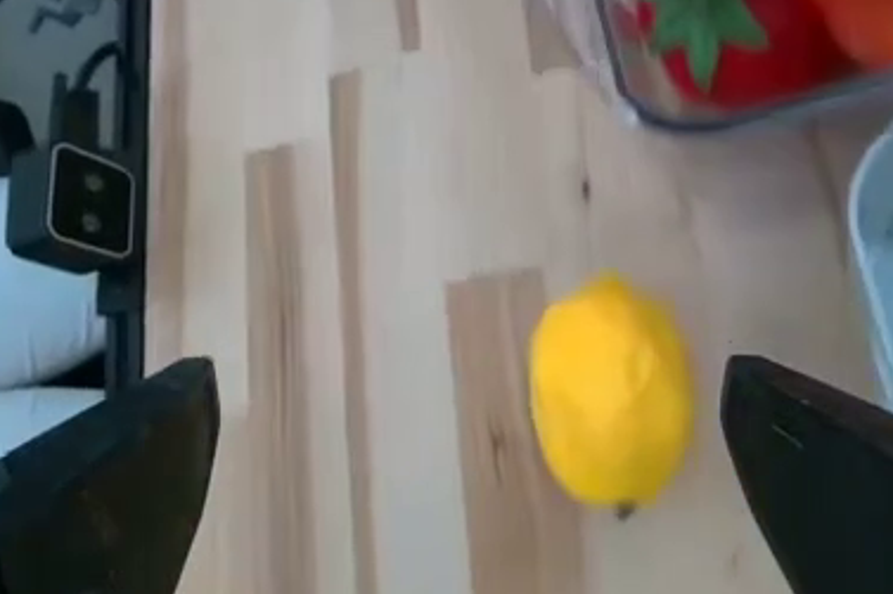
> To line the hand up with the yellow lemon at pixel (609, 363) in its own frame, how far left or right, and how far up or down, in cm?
Right 4.8 cm; down 4.3 cm.
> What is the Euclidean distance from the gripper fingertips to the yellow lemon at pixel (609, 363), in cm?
11.4 cm.
